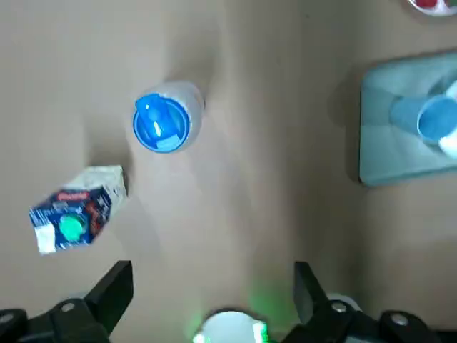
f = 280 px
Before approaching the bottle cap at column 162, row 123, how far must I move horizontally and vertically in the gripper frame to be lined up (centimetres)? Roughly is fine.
7 cm to the left, 9 cm up
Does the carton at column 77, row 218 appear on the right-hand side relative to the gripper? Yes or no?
no
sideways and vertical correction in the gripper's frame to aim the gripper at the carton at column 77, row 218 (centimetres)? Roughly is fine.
22 cm to the left, 4 cm down
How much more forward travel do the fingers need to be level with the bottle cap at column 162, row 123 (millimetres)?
159 mm
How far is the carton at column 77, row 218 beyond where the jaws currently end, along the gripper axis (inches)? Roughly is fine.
9 in
